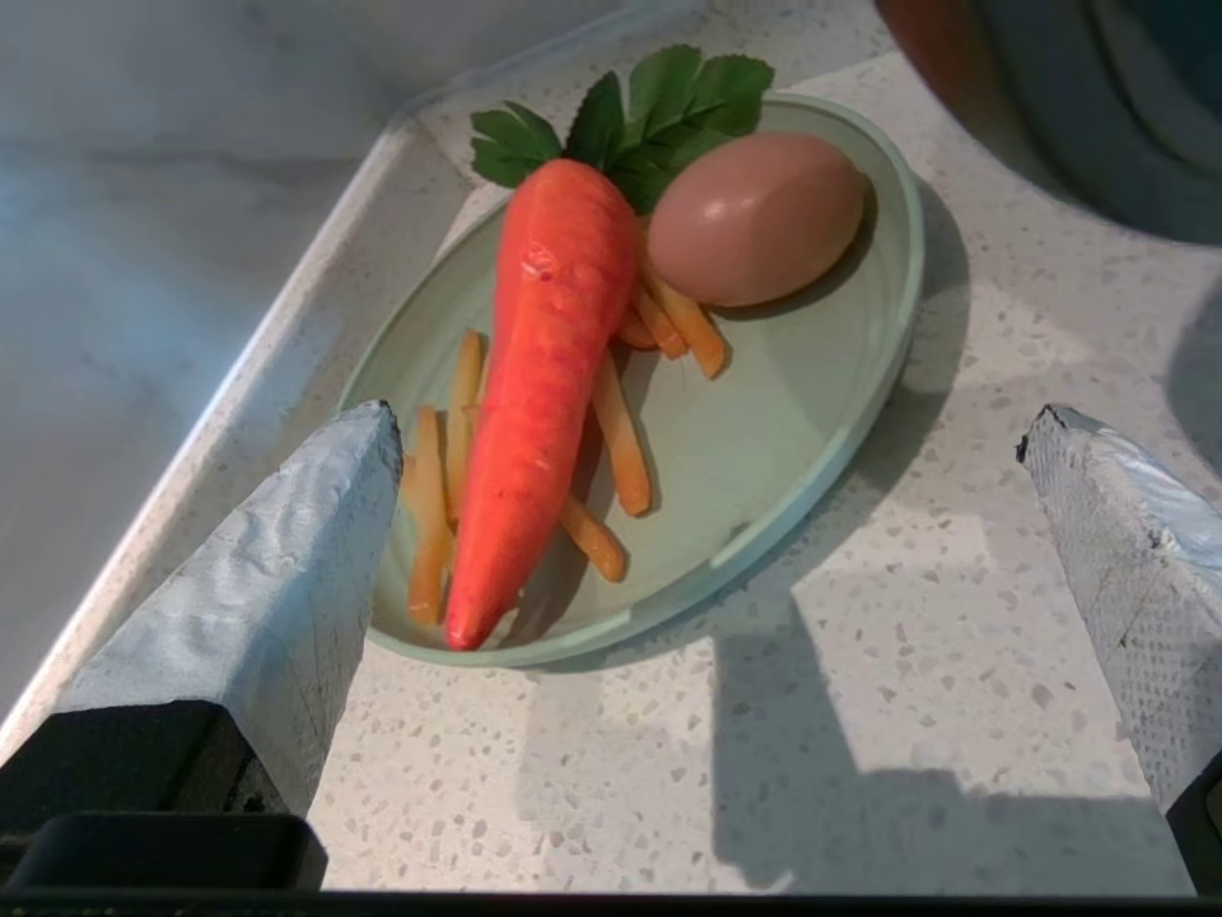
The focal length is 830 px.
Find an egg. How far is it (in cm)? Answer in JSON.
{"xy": [752, 227], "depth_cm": 21.5}
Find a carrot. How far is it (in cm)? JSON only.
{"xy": [567, 256], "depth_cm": 23.3}
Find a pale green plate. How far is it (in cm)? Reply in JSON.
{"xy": [752, 431], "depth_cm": 21.8}
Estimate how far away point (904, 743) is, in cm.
15.9
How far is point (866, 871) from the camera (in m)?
0.150
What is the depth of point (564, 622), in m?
0.214
